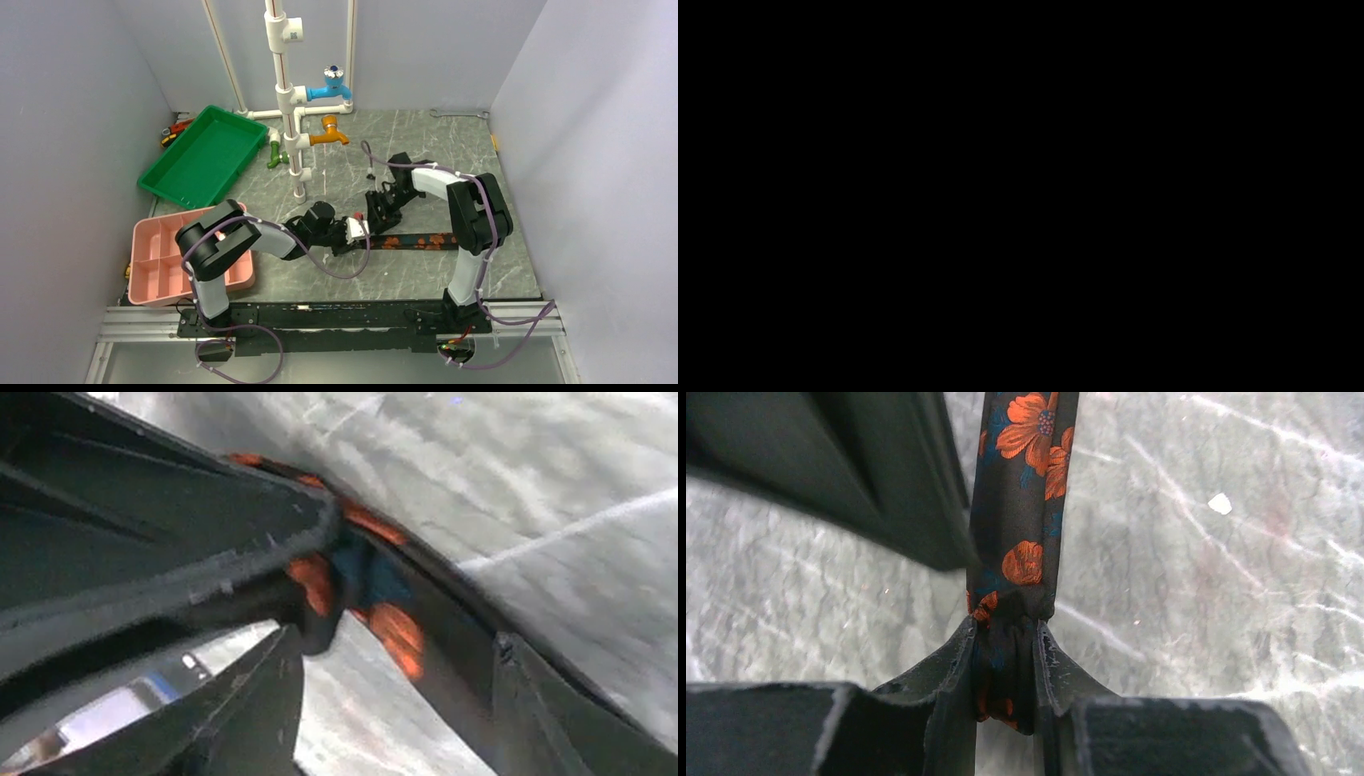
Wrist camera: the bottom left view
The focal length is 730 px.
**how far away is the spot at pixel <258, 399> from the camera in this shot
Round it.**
About 7 in from the camera.

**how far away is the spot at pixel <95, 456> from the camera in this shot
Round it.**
About 7 in from the camera.

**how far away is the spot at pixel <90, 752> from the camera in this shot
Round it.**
About 4 in from the camera.

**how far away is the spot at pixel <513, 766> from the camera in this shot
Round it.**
About 4 in from the camera.

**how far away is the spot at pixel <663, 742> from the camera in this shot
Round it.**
About 6 in from the camera.

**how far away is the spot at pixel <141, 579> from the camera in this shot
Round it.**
About 6 in from the camera.

